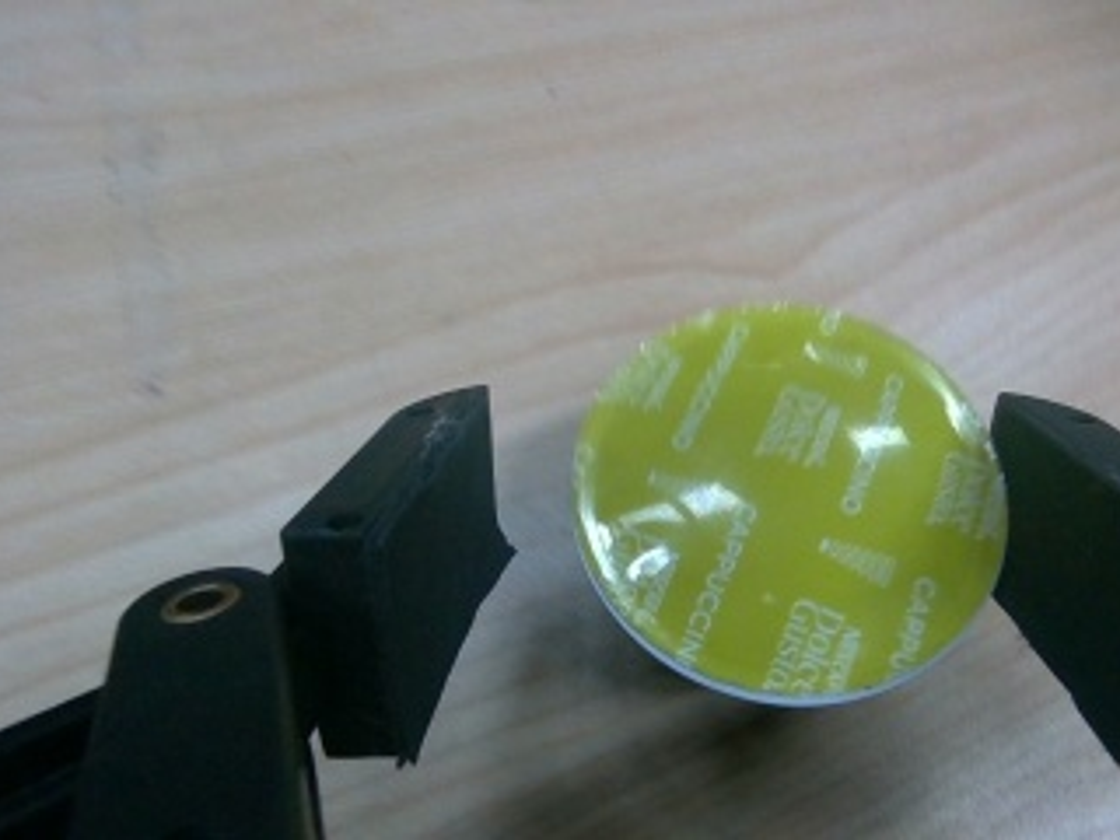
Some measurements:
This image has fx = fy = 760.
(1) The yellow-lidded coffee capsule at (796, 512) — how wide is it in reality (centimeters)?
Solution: 4.9 cm
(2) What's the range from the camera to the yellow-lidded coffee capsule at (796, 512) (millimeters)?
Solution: 86 mm
